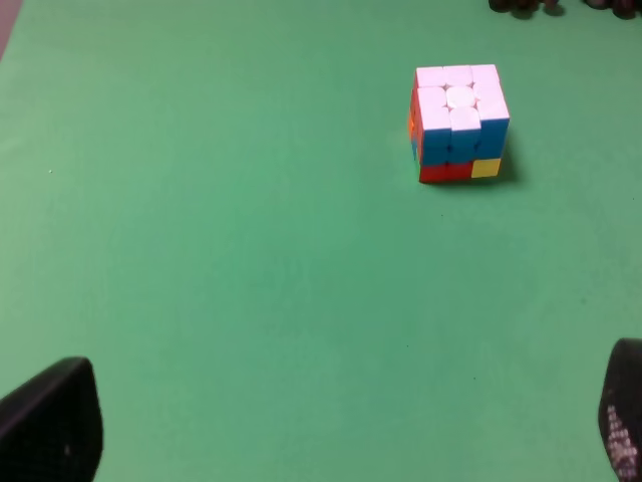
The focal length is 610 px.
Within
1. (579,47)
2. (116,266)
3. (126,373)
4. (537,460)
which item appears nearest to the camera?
(537,460)

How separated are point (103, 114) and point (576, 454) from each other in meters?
0.39

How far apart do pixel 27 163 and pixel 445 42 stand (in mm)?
339

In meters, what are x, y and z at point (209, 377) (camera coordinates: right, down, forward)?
(-0.065, 0.081, 0.357)

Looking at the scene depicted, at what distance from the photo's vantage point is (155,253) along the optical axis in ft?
1.32

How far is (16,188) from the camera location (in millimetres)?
433

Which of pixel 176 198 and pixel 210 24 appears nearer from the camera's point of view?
pixel 176 198

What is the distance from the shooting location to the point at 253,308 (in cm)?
38.0

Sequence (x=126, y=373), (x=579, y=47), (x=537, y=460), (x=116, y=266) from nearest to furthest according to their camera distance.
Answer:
(x=537, y=460), (x=126, y=373), (x=116, y=266), (x=579, y=47)

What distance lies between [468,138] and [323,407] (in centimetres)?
19.1

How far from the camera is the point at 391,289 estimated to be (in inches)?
15.20

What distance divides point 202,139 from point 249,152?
1.49 inches

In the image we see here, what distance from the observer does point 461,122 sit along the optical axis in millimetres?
389

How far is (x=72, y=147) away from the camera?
1.484 feet

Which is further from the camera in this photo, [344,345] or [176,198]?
[176,198]

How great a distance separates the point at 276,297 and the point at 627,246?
231 mm

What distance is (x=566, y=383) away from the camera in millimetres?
353

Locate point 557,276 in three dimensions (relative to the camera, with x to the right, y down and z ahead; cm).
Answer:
(15.0, 2.4, 39.0)

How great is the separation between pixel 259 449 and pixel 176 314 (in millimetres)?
98

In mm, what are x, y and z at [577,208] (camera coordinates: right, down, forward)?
(174, -20, 418)

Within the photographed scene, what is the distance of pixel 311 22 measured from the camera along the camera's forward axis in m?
0.52

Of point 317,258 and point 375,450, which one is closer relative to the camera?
point 375,450

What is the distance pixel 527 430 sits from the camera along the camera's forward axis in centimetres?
33.9
